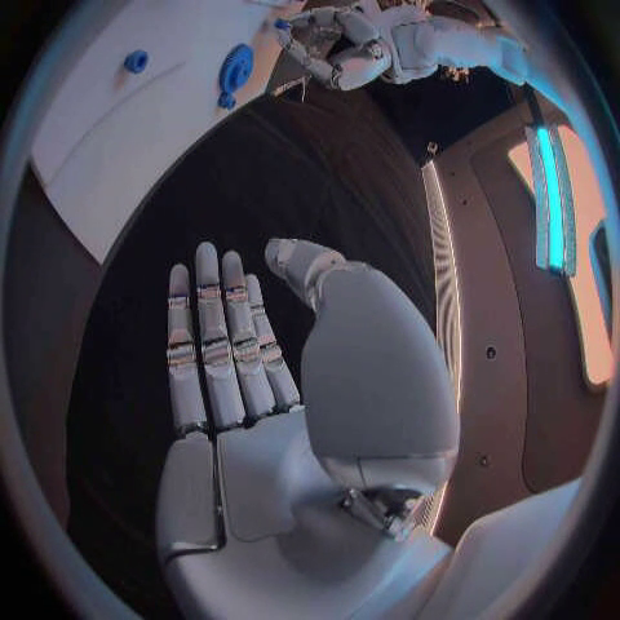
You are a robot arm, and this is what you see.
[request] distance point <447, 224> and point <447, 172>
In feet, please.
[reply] About 2.5 ft
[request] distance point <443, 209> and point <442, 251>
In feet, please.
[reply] About 2.0 ft
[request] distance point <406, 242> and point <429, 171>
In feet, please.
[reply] About 6.2 ft
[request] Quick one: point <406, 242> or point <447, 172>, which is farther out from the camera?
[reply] Point <447, 172>
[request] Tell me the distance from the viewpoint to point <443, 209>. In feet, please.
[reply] About 5.7 ft
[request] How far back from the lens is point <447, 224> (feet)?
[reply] About 5.5 ft
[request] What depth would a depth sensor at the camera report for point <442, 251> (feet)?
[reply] About 5.2 ft
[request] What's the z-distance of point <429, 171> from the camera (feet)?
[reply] About 6.6 ft
